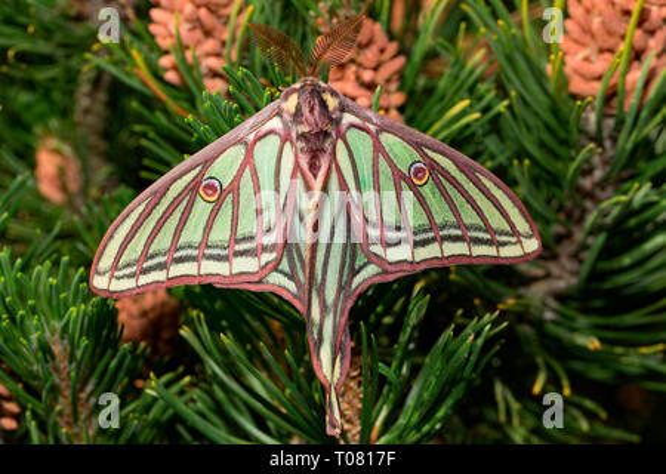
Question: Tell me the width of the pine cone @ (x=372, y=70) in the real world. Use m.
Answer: 0.015 m

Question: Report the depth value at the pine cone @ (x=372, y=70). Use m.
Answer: 0.190 m

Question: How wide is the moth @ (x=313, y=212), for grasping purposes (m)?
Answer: 0.073 m

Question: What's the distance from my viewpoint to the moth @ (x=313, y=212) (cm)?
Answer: 17.6 cm

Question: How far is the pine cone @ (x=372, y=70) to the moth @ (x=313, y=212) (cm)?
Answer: 3.3 cm

